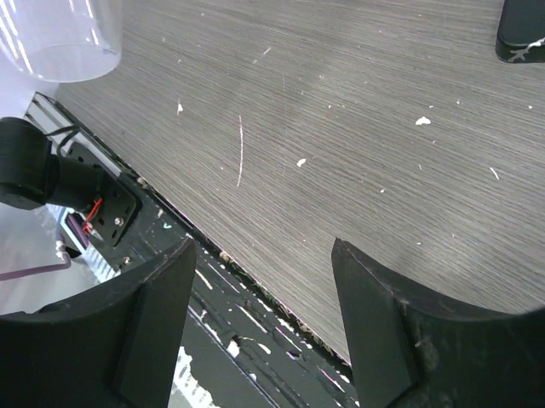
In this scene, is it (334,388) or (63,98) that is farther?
(63,98)

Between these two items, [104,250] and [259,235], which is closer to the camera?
[259,235]

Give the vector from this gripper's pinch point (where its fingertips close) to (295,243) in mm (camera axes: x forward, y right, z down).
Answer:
(149, 26, 14)

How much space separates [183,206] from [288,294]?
0.526ft

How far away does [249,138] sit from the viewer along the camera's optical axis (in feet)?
1.138

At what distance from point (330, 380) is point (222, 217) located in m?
0.180

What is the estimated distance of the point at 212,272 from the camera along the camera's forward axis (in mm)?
338

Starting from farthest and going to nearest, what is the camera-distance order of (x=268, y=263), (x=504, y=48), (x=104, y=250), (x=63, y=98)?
(x=63, y=98) → (x=104, y=250) → (x=268, y=263) → (x=504, y=48)

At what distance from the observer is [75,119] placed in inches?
21.15

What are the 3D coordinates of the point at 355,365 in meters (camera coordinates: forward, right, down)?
(0.114, 0.030, 0.054)

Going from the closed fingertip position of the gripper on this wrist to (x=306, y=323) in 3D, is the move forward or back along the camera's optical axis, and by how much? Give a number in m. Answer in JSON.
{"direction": "forward", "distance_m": 0.130}

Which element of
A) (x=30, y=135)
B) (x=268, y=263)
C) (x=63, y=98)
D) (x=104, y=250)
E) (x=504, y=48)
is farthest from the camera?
(x=63, y=98)

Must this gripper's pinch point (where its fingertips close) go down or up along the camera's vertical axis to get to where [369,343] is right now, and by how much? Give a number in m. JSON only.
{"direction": "down", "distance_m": 0.023}

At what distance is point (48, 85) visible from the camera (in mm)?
618

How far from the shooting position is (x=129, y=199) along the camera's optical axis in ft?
1.350

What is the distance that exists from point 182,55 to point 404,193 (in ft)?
1.083

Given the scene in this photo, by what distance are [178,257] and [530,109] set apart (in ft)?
0.830

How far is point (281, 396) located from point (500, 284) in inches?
7.37

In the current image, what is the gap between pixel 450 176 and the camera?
245mm

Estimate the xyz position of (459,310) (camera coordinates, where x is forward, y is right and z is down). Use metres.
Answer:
(0.070, 0.040, 0.022)

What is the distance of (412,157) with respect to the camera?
0.261 meters

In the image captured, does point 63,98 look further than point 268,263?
Yes

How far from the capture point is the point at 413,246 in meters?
0.249

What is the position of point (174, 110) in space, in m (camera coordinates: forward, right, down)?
(0.415, -0.116, -0.121)

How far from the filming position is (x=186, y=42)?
0.430 metres

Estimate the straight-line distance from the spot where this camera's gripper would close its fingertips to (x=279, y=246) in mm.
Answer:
158

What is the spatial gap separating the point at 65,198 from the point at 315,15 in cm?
35.6
